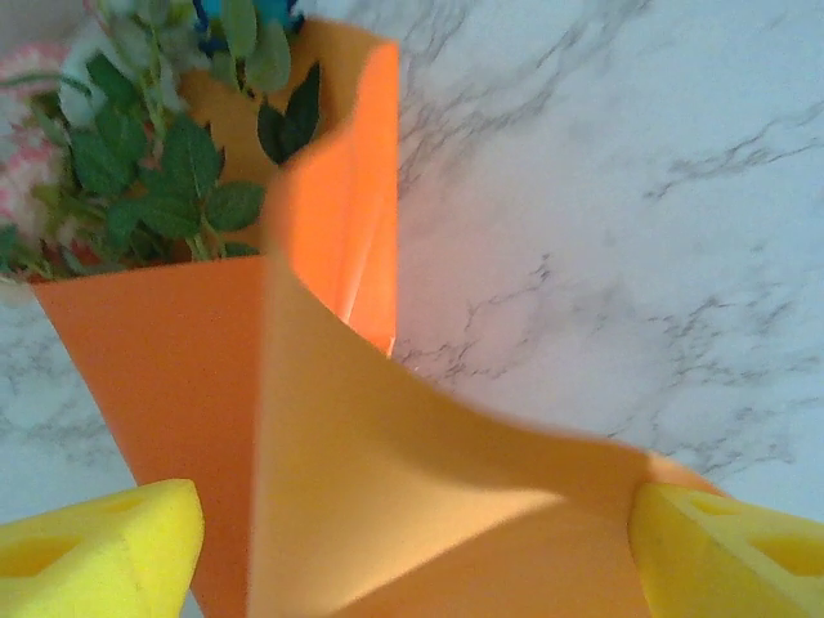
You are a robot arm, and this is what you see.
Q1. Need to align with the leaves located at (156, 169): what's my horizontal and vertical correction? Answer in m.
A1. 0.169 m left and 0.021 m up.

Q2. What's the camera's distance to the leaves located at (156, 169)? Answer in m.
A2. ~0.326 m.

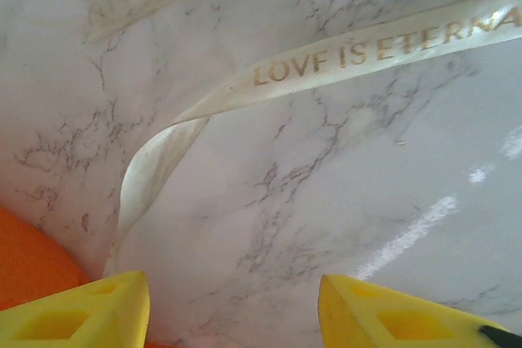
Q3. Need to align with the thin cream translucent ribbon located at (377, 44): what's my horizontal and vertical correction? Answer in m.
A3. 0.061 m right and 0.051 m up.

Q4. What's the camera's distance to the thin cream translucent ribbon located at (377, 44)? Answer in m.
A4. ~0.153 m.

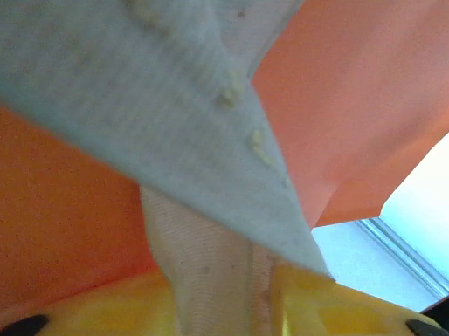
Q5. Need to align with the ribbon located at (208, 257): what's my horizontal and vertical correction? Answer in m.
A5. 0.005 m left and 0.016 m up.

Q6. What's the camera's distance to the ribbon located at (208, 257)? Answer in m.
A6. ~0.081 m.

